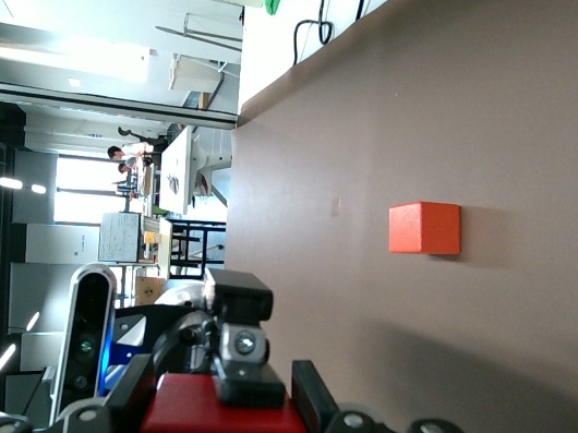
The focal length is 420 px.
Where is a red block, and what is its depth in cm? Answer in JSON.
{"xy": [423, 227], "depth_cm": 38.9}
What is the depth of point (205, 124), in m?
1.222
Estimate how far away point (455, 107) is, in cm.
42.3
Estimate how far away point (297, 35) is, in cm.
83.2
